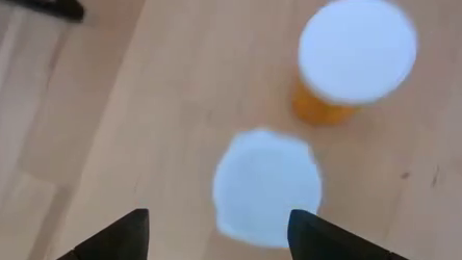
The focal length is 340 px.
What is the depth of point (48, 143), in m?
0.226
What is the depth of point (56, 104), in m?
0.228
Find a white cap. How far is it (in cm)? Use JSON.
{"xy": [357, 43], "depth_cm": 13.7}
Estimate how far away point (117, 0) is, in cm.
22.7
